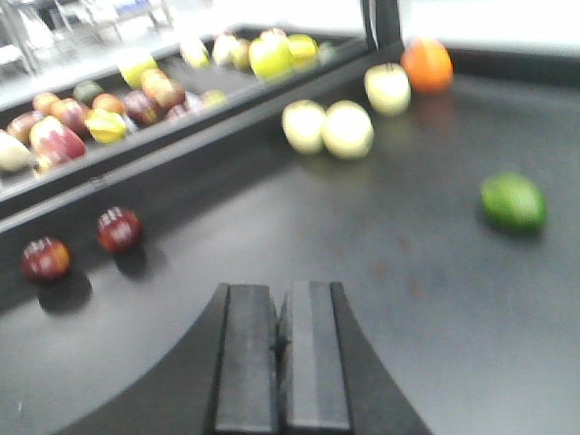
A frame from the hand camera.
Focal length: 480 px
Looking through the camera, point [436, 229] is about 59.4 centimeters away.
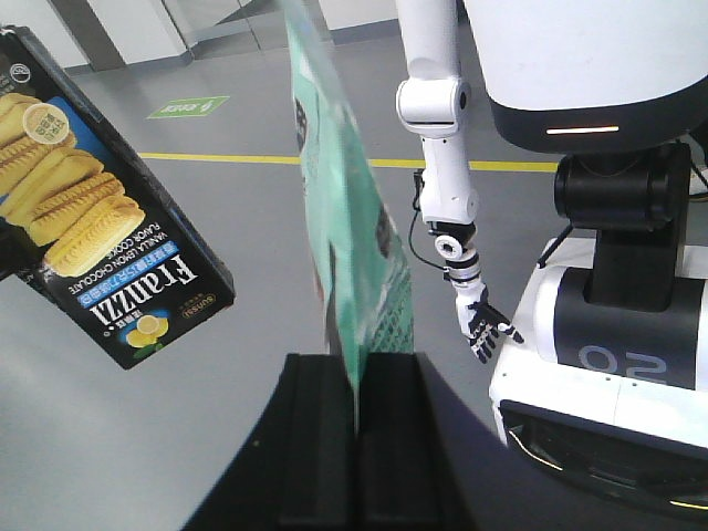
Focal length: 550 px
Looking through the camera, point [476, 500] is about 6.7 centimeters away.
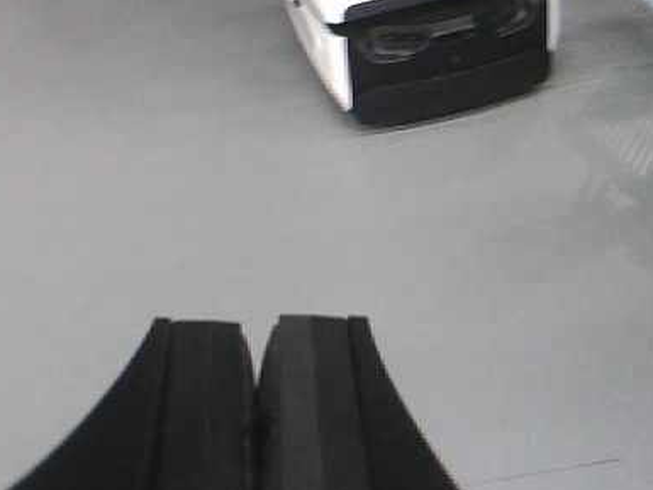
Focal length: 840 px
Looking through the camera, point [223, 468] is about 9.8 centimeters away.
